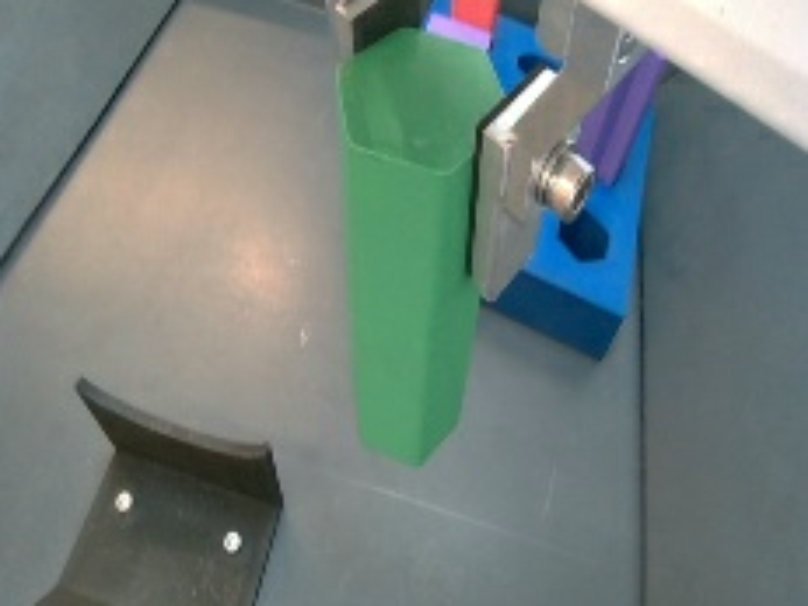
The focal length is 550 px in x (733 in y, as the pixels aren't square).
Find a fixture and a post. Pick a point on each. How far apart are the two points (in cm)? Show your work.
Fixture: at (152, 544), depth ≈ 34.9 cm
Post: at (414, 317), depth ≈ 13.7 cm
Difference across the image ≈ 20.3 cm
Depth difference = 34.9 − 13.7 = 21.2 cm
Total distance = √(difference across the image² + depth difference²) = √(20.3² + 21.2²) = 29.4 cm
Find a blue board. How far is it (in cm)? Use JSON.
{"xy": [571, 299], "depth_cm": 41.7}
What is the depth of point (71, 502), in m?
0.36
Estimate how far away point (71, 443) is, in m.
0.38
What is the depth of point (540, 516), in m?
0.39
